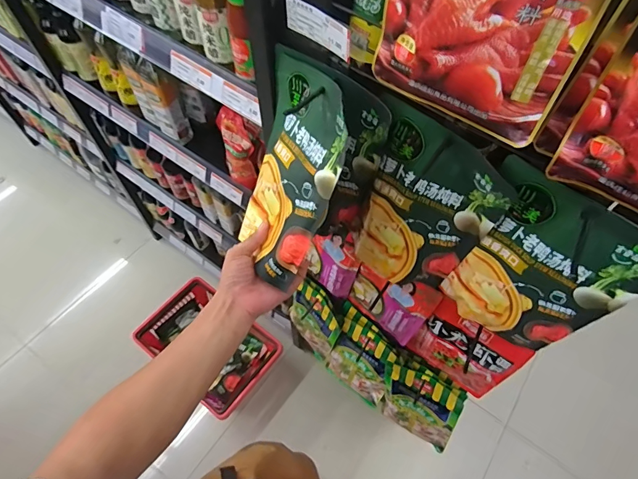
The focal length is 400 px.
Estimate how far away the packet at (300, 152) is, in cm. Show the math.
Opposite edges: (317, 70), (273, 286)
Physical size ≈ 27.7 cm
Size in the image = √((317 - 273)² + (286 - 70)²) = 220 px
Depth = focal length × physical size / size in the image = 400 × 27.7 / 220 = 50.4 cm
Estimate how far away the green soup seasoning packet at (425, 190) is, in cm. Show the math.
Opposite edges: (382, 100), (512, 187)
Physical size ≈ 20.2 cm
Size in the image = √((512 - 382)² + (187 - 100)²) = 156 px
Depth = focal length × physical size / size in the image = 400 × 20.2 / 156 = 51.8 cm
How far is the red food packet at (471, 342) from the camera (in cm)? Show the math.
Opposite edges: (429, 319), (508, 377)
Physical size ≈ 18.0 cm
Size in the image = √((508 - 429)² + (377 - 319)²) = 98 px
Depth = focal length × physical size / size in the image = 400 × 18.0 / 98 = 73.5 cm
